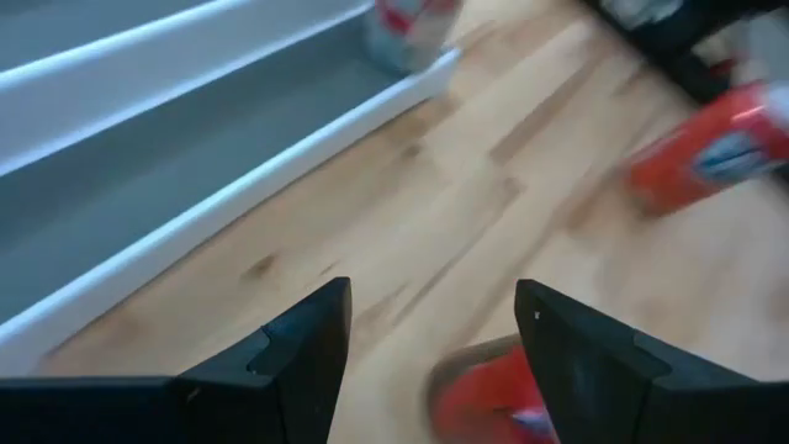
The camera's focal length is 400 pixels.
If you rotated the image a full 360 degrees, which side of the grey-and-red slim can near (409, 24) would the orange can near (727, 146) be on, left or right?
right
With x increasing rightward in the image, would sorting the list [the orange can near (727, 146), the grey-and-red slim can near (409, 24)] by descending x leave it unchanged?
yes
